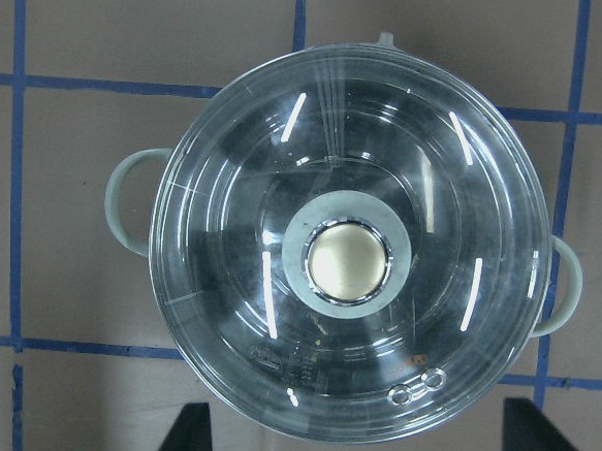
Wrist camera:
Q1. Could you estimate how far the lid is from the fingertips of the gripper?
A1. 9.0 centimetres

